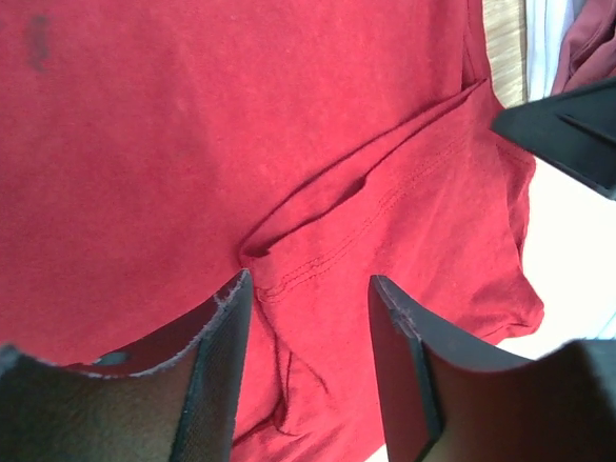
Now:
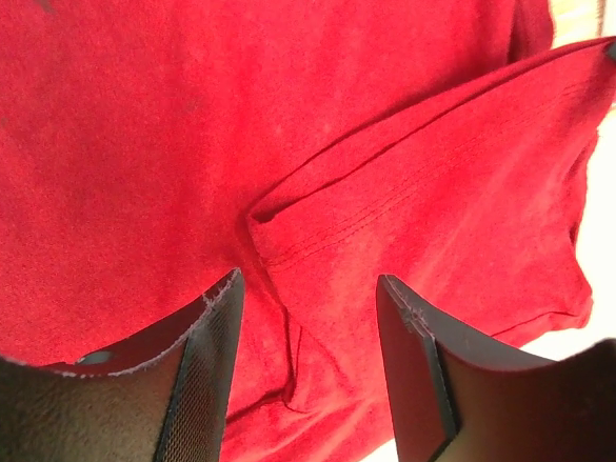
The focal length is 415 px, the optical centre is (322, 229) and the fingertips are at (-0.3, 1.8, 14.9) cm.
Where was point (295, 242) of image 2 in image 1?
[285, 273]
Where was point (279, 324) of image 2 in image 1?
[269, 353]
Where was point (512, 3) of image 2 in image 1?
[458, 50]
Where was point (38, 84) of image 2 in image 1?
[29, 140]
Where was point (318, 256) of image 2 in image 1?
[306, 285]
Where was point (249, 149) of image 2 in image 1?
[234, 189]
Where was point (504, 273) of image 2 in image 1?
[464, 291]
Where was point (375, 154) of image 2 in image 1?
[346, 188]
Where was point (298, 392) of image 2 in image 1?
[289, 415]
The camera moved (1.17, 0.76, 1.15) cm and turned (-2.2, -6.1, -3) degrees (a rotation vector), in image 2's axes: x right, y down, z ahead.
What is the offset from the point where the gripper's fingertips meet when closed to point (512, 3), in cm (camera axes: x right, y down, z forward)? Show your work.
Same point in image 1: (458, 50)
Lens distortion: small
With the camera's turn undone = (458, 50) rotated by (2.2, 6.1, 3) degrees = (522, 31)
Shift in y = 31 - 3 = 28 px
Pixels from centre = 31 - 229 = -198 px
Depth = (focal length × move down - pixels from centre × move ahead) / shift = (415 × 0.76 - (-198) × 1.15) / 28 = (315.4 - (-227.7)) / 28 = 543.1 / 28 = 19.4 cm
Right of the camera ≈ 9.0 cm
Down from the camera ≈ -10.7 cm
From the fingertips = (right, down, depth) - fingertips = (9.0, -10.7, 19.4) - (-0.3, 1.8, 14.9) = (9.3, -12.5, 4.5) cm
Between the fingers? no
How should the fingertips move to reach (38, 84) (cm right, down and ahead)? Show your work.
Same point in image 1: (29, 140)
Lens distortion: small
With the camera's turn undone = (29, 140) rotated by (2.2, 6.1, 3) degrees = (94, 116)
Shift in x = 94 - 38 = 56 px
Pixels from centre = 94 - 322 = -228 px
Depth = (focal length × move right - pixels from centre × move ahead) / shift = (415 × 1.17 - (-228) × 1.15) / 56 = (485.55 - (-262.2)) / 56 = 747.75 / 56 = 13.4 cm
Right of the camera ≈ -9.3 cm
Down from the camera ≈ -4.8 cm
From the fingertips = (right, down, depth) - fingertips = (-9.3, -4.8, 13.4) - (-0.3, 1.8, 14.9) = (-9.0, -6.6, -1.5) cm
Between the fingers? no
